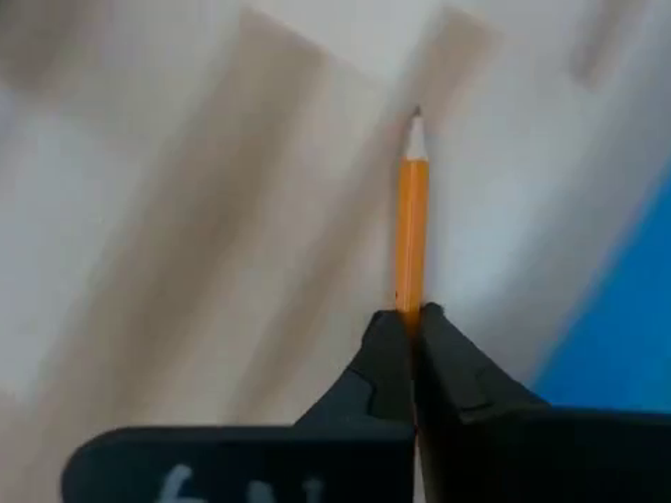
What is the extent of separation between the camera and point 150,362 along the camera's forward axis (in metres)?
0.10

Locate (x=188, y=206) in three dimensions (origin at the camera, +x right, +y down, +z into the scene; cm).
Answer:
(-3.4, -1.1, 10.7)

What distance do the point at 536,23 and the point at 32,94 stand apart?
0.12 m

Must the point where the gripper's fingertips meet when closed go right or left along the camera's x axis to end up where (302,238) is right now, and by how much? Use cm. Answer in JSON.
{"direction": "left", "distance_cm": 2.3}

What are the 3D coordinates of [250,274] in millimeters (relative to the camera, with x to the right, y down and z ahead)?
(-20, 5, 107)

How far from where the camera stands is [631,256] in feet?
0.36

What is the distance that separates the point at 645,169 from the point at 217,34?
110 mm

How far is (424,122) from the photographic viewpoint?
4.31 inches

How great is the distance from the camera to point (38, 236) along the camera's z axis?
0.10 meters

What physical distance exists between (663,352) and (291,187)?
10.0 cm

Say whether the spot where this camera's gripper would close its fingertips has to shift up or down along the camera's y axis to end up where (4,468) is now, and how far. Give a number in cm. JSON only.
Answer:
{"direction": "down", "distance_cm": 2.9}

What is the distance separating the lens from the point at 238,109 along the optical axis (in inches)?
4.27

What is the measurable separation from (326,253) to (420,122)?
0.04 metres

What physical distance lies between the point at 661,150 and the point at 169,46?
12.3 centimetres

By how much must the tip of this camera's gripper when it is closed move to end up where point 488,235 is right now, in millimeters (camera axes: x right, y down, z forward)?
(22, -23, 0)

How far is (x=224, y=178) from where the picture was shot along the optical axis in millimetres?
108

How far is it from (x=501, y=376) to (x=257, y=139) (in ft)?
0.24

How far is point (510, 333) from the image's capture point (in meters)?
0.11

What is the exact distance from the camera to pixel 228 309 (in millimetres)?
106

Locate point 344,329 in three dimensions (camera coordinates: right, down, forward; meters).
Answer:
(0.002, 0.018, 0.107)

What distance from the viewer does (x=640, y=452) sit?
34 millimetres

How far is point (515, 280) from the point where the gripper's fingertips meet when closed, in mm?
31
